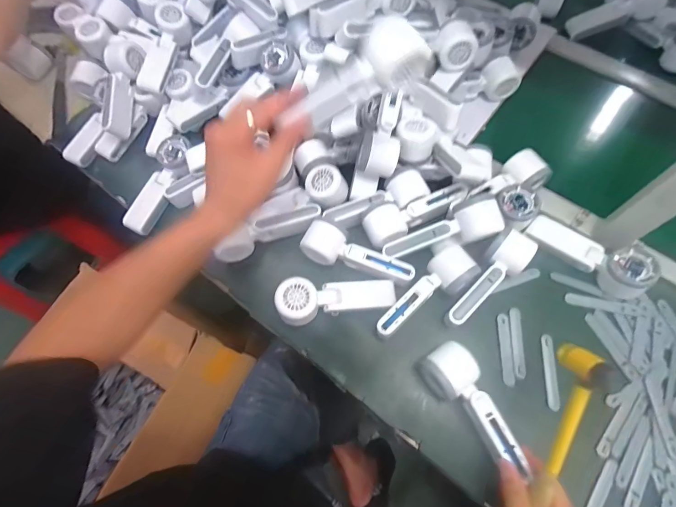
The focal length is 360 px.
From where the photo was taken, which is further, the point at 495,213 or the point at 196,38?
the point at 196,38

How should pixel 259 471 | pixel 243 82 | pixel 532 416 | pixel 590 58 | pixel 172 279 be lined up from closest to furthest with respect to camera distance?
pixel 172 279
pixel 532 416
pixel 259 471
pixel 243 82
pixel 590 58

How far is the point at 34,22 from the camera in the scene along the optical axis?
2.384 ft

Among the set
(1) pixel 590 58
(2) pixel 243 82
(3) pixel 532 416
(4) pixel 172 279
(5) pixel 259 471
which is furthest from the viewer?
(1) pixel 590 58

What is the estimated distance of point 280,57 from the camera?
1.965 ft

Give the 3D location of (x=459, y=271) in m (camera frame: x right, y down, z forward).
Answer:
(0.165, 0.025, 0.494)

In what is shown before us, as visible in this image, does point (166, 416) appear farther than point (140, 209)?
Yes

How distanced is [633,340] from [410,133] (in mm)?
417

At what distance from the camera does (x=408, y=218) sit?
53.8 centimetres

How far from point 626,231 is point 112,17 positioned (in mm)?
887

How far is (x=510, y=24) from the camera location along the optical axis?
0.63 meters

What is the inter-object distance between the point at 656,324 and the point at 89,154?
0.92m

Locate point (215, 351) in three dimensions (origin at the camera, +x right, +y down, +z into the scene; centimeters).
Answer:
(-24.7, 19.9, 74.1)

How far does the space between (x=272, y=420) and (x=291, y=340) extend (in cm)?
17.3

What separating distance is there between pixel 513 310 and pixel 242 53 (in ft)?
1.91

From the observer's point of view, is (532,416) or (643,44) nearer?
(532,416)

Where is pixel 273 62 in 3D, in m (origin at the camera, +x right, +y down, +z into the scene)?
(-0.106, -0.313, 0.599)

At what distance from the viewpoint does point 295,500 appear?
553 mm

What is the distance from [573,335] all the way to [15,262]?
1203mm

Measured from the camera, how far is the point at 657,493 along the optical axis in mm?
423

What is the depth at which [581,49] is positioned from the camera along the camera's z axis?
697mm

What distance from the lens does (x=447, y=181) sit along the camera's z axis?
58.6 centimetres

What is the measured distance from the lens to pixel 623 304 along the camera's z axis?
50.4cm
